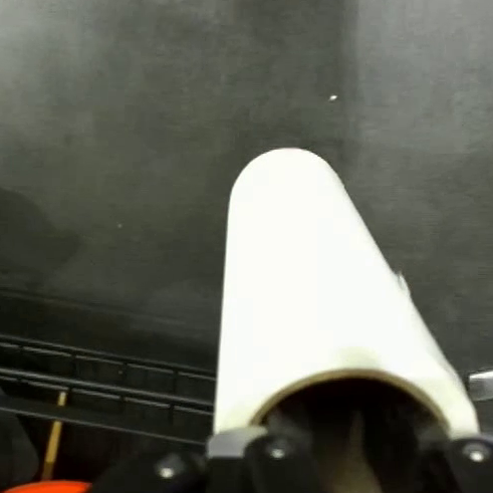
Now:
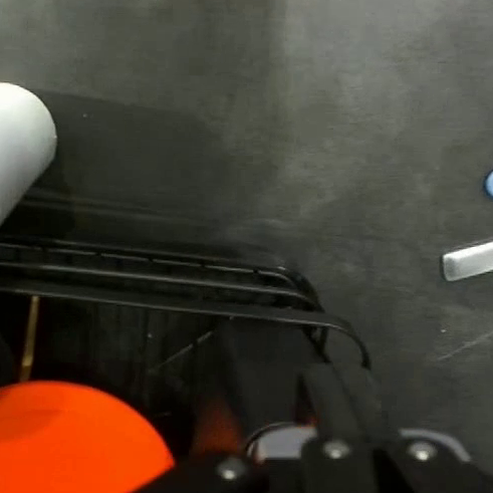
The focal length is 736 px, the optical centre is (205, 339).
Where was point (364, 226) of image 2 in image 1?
hidden
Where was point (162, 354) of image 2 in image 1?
hidden
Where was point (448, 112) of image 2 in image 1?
[478, 242]
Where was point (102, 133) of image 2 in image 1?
[136, 243]
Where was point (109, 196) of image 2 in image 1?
[139, 302]
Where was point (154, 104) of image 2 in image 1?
[187, 220]
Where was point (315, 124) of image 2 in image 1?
hidden
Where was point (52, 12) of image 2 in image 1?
[94, 131]
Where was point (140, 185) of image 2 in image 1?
[169, 293]
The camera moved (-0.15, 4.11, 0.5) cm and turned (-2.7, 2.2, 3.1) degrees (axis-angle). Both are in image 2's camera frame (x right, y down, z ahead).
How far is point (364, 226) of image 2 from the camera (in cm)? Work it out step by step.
In image 1: hidden, so can't triangulate
Depth by eye ≈ 41.1 cm
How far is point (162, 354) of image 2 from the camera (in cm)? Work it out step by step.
In image 1: hidden, so can't triangulate
Depth by eye ≈ 42.1 cm
